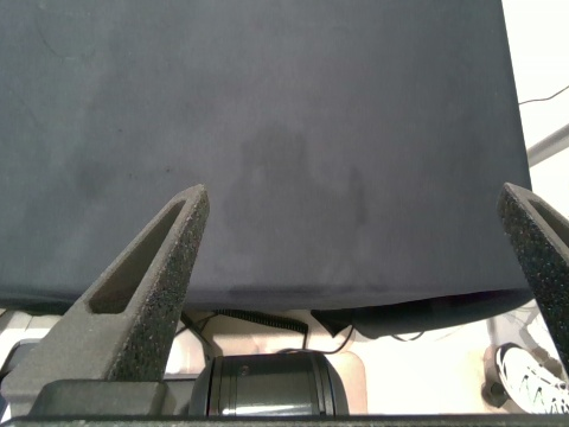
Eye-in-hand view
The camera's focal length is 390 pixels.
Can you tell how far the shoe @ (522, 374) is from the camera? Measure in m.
The camera is 0.942 m from the shoe @ (522, 374).
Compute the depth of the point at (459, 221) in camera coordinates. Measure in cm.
It's 36.4 cm away.
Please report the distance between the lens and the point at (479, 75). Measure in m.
Depth: 0.403 m.
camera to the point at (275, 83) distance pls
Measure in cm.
It's about 38.5 cm away.
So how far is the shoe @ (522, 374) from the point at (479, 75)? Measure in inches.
Roughly 34.7 in.
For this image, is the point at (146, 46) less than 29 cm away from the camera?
nope
